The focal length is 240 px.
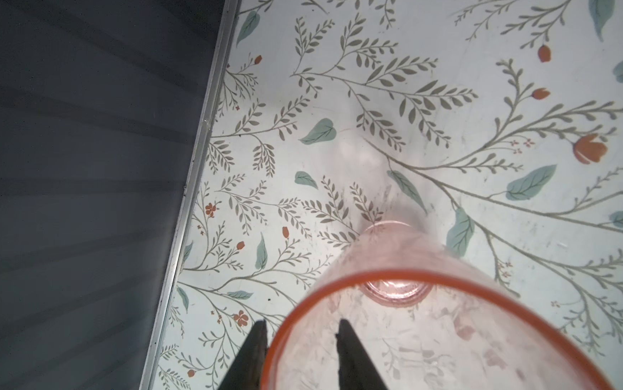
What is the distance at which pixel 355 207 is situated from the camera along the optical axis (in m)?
0.200

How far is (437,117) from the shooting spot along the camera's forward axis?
181 millimetres

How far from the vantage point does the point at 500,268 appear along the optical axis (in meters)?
0.173

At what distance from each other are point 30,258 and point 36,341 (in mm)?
79

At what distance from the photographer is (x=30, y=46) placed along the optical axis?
148 millimetres

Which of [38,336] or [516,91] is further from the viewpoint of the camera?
[38,336]

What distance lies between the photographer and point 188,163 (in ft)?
0.981

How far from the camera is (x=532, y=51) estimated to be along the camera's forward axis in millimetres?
164

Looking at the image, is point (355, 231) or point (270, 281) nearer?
point (355, 231)

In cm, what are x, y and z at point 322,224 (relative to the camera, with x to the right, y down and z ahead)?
(0.9, 2.4, 20.8)

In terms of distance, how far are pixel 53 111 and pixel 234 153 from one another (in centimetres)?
13.3

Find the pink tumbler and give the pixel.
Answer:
[420, 335]

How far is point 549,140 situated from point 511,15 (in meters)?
0.081

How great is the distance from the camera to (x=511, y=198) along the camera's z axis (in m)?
0.170

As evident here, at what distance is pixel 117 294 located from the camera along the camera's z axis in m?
0.263

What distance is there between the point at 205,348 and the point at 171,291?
71 millimetres

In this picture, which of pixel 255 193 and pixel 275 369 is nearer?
pixel 275 369

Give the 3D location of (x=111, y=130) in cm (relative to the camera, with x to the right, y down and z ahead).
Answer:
(-17.9, -5.4, 20.7)
